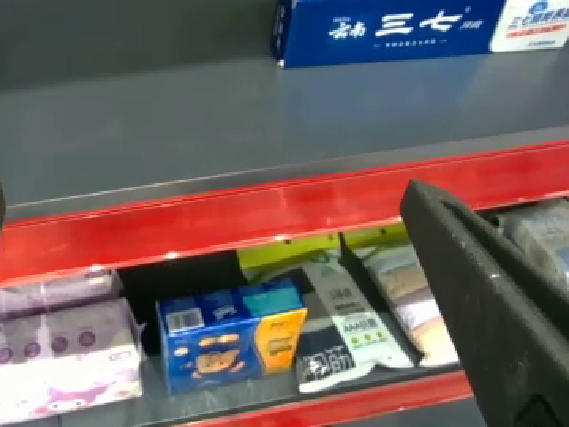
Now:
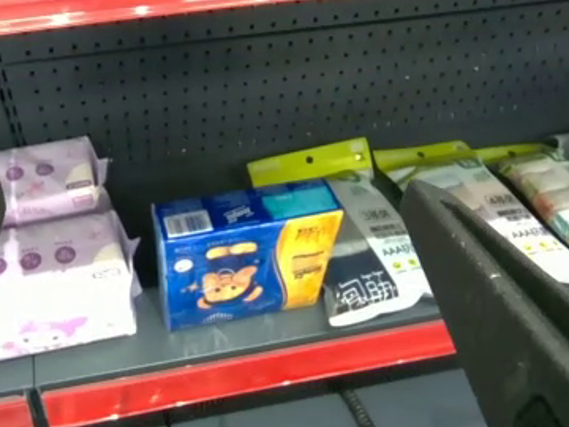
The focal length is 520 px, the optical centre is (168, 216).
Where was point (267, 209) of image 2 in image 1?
[247, 307]
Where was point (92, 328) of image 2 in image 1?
[108, 395]
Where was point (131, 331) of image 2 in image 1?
[139, 394]
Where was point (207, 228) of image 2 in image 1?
[200, 324]
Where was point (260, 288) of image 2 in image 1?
[242, 362]
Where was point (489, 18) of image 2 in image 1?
hidden
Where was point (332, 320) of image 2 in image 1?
[301, 387]
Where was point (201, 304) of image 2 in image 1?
[195, 375]
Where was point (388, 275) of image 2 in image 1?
[347, 350]
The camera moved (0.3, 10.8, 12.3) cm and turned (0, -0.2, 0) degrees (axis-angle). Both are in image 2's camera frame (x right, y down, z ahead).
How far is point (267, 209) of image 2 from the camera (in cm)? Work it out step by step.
In image 1: (247, 307)
Lens distortion: small
Without the rotation = (247, 307) rotated by (0, 0.2, 0) degrees = (249, 307)
Shift in y = 307 − 209 = 98 px
Pixels from centre = 307 − 216 = 91 px
Depth = (focal length × move down − pixels from centre × move ahead) ÷ shift = (520 × 10.8 − 91 × 12.3) ÷ 98 = (5616 − 1119.3) ÷ 98 = 4496.7 ÷ 98 = 45.9 cm
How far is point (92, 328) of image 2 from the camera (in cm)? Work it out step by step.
In image 1: (108, 395)
Lens distortion: small
Without the rotation = (108, 395) rotated by (0, 0.2, 0) degrees = (110, 395)
Shift in y = 395 − 328 = 67 px
Pixels from centre = 395 − 216 = 179 px
Depth = (focal length × move down − pixels from centre × move ahead) ÷ shift = (520 × 10.8 − 179 × 12.3) ÷ 67 = (5616 − 2201.7) ÷ 67 = 3414.3 ÷ 67 = 51.0 cm
